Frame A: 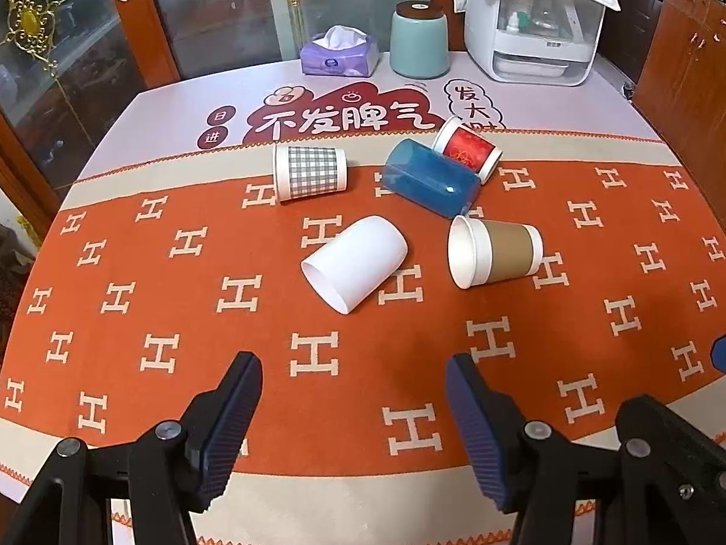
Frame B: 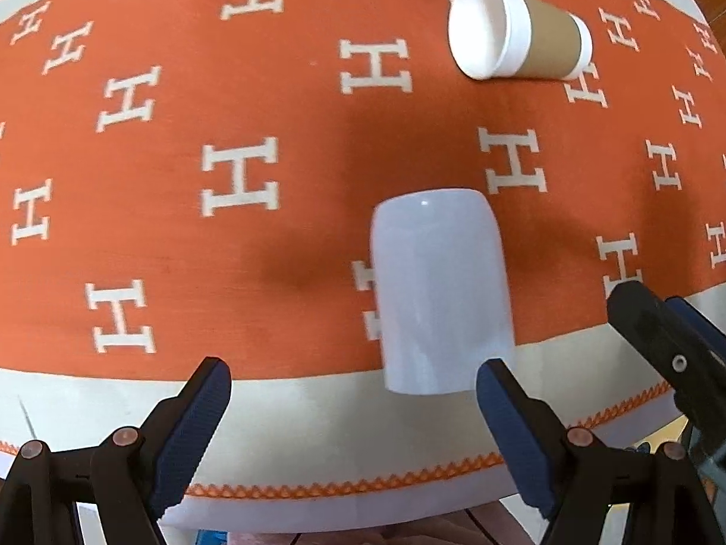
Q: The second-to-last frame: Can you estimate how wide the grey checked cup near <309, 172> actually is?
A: Best guess: 6.2 centimetres.
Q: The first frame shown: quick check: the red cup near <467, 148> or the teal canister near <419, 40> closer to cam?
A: Looks like the red cup.
